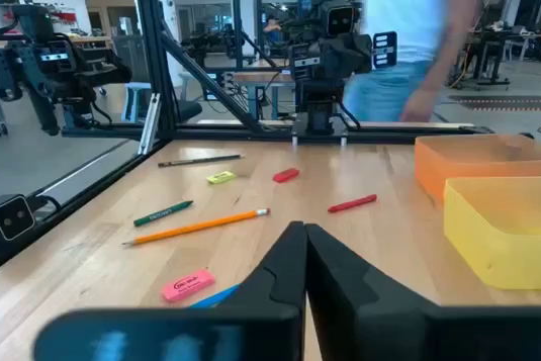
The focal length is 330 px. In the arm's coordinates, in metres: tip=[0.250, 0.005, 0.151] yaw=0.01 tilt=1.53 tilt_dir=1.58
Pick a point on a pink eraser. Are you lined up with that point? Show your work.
Pink eraser: at (179, 289)
Going straight down, the gripper lands: below the image
Error right in the image ≈ -0.108 m
Error up in the image ≈ 0.157 m
Image right, in the arm's axes = (cos(yaw), sin(yaw)) = (cos(0.01), sin(0.01)) = (1.000, 0.010)
Image up, in the arm's axes = (-sin(yaw), cos(yaw)) = (-0.010, 1.000)
Move = error right * image right + error up * image up = -0.108 * (1.000, 0.010) + 0.157 * (-0.010, 1.000) = (-0.110, 0.156) m
New position = tip + move = (0.250, 0.005) + (-0.110, 0.156) = (0.140, 0.161) m
Distance to move = sqrt((-0.110)^2 + 0.156^2) = 0.191 m
Lined up (within 0.02 m)? 0.191 >= 0.02, so no
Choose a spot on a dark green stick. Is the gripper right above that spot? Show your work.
Dark green stick: at (183, 205)
Going straight down, the gripper lands: below the image
Error right in the image ≈ -0.151 m
Error up in the image ≈ 0.332 m
Image right, in the arm's axes = (cos(yaw), sin(yaw)) = (cos(0.01), sin(0.01)) = (1.000, 0.010)
Image up, in the arm's axes = (-sin(yaw), cos(yaw)) = (-0.010, 1.000)
Move = error right * image right + error up * image up = -0.151 * (1.000, 0.010) + 0.332 * (-0.010, 1.000) = (-0.154, 0.330) m
New position = tip + move = (0.250, 0.005) + (-0.154, 0.330) = (0.096, 0.335) m
Distance to move = sqrt((-0.154)^2 + 0.330^2) = 0.364 m
Lined up (within 0.02 m)? 0.364 >= 0.02, so no
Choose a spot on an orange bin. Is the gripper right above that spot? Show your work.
Orange bin: at (453, 165)
Going straight down, the gripper lands: below the image
Error right in the image ≈ 0.227 m
Error up in the image ≈ 0.328 m
Image right, in the arm's axes = (cos(yaw), sin(yaw)) = (cos(0.01), sin(0.01)) = (1.000, 0.010)
Image up, in the arm's axes = (-sin(yaw), cos(yaw)) = (-0.010, 1.000)
Move = error right * image right + error up * image up = 0.227 * (1.000, 0.010) + 0.328 * (-0.010, 1.000) = (0.224, 0.330) m
New position = tip + move = (0.250, 0.005) + (0.224, 0.330) = (0.474, 0.335) m
Distance to move = sqrt(0.224^2 + 0.330^2) = 0.399 m
Lined up (within 0.02 m)? 0.399 >= 0.02, so no
